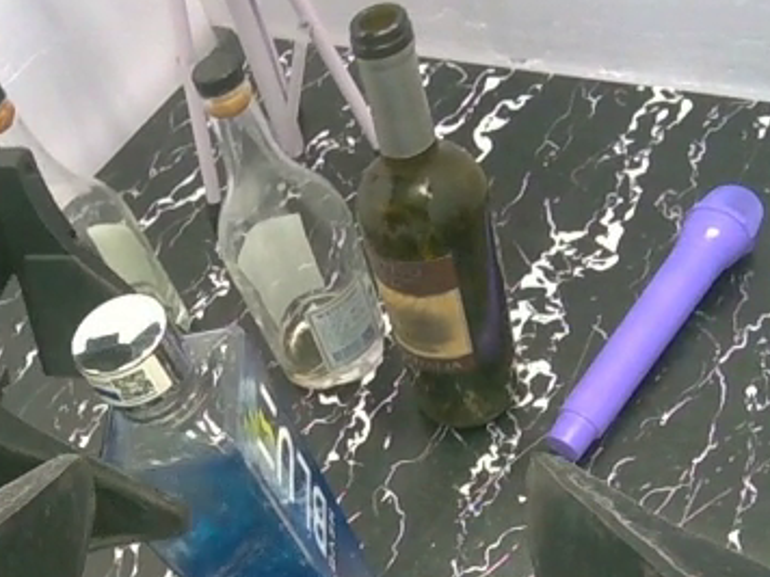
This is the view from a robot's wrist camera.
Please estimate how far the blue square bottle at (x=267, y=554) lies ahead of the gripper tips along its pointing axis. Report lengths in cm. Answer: 8.2 cm
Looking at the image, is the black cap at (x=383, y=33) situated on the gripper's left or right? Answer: right
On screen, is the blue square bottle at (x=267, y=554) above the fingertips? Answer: no
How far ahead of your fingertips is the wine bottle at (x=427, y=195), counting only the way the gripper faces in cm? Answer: 26.6 cm
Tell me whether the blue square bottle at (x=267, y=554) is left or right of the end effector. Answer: left
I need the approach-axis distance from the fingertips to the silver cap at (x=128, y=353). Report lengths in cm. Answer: 10.0 cm
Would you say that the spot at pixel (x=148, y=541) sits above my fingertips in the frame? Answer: no
